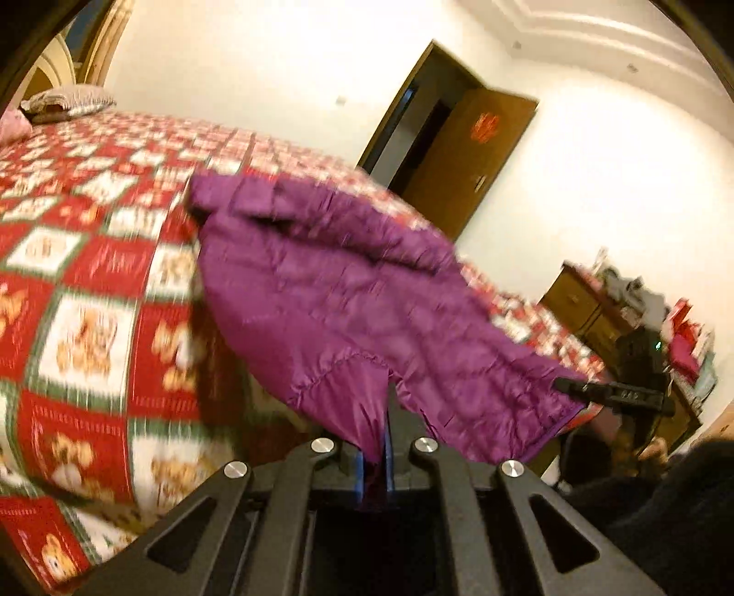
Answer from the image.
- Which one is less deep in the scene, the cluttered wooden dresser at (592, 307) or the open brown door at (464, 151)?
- the cluttered wooden dresser
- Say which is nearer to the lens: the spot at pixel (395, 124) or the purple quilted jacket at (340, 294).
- the purple quilted jacket at (340, 294)
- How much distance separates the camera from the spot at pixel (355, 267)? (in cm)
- 35.2 centimeters
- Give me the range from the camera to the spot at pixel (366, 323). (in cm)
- 27.3 centimeters
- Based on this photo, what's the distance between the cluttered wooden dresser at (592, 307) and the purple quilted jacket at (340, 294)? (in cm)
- 132.4 centimeters
